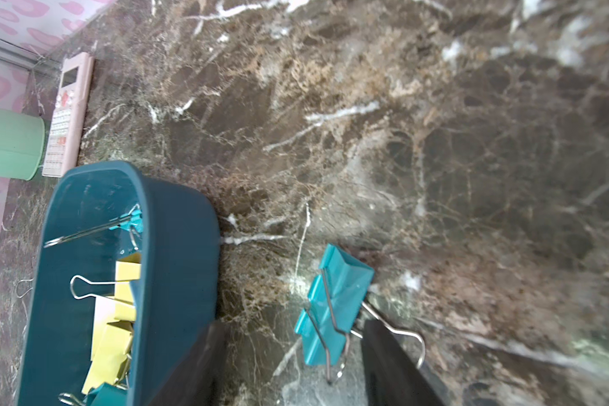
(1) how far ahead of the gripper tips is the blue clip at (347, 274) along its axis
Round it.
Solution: About 4 cm.
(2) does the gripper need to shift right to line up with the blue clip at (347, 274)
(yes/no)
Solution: Yes.
